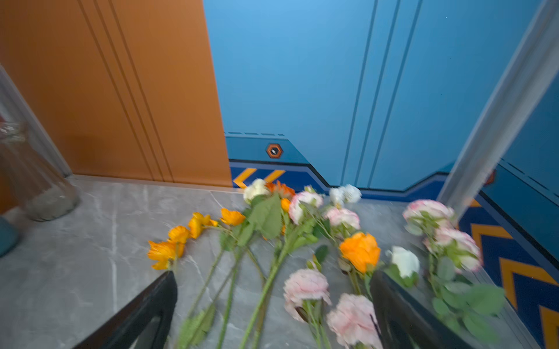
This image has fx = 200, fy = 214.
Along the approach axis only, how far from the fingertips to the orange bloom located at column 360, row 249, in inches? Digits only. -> 7.1
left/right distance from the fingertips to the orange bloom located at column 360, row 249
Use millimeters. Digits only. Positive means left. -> -153
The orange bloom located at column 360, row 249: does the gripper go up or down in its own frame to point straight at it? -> down
